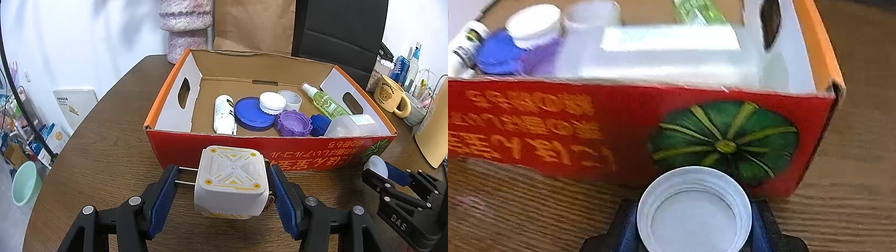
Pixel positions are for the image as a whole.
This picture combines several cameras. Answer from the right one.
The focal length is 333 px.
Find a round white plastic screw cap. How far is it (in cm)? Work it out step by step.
Pixel: (694, 220)
Edges: (642, 193), (744, 245)
Size in pixels = sqrt((744 - 642)^2 + (245 - 193)^2) = 114 px
True size: about 4.1 cm
Depth = focal length * true size / size in pixels = 333 * 4.1 / 114 = 12.0 cm
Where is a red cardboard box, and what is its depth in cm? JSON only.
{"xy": [592, 128], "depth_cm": 12.5}
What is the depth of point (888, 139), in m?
0.182
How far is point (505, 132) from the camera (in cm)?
13.4
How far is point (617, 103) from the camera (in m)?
0.113
